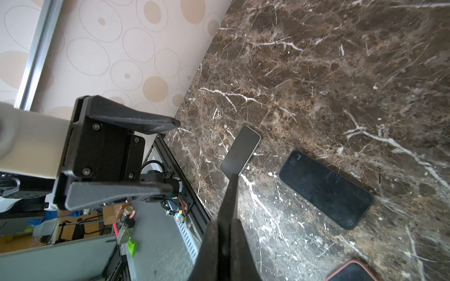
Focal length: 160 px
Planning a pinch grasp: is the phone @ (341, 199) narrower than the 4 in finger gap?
Yes
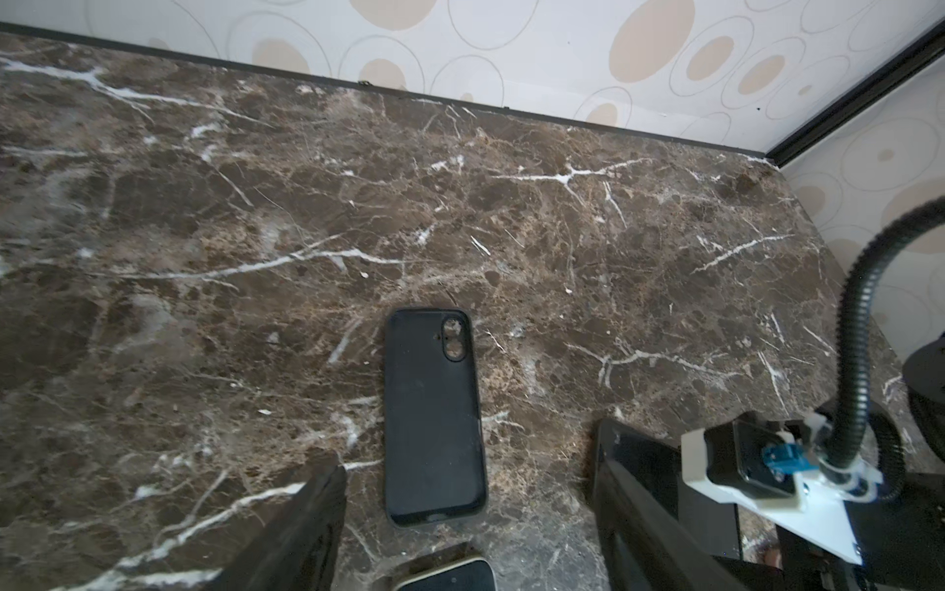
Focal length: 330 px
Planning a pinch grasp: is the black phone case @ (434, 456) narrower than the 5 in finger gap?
Yes
